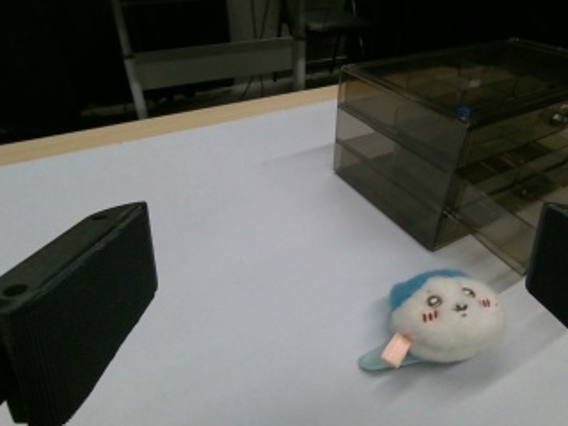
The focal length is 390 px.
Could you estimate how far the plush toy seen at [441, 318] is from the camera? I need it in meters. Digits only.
0.197
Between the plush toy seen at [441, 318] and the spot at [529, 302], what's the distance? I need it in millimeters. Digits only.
94
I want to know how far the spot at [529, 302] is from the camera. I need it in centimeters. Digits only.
24.4
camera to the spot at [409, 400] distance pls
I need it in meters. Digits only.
0.197
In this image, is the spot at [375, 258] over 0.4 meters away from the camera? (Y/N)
N
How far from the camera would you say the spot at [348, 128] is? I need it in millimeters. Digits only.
330
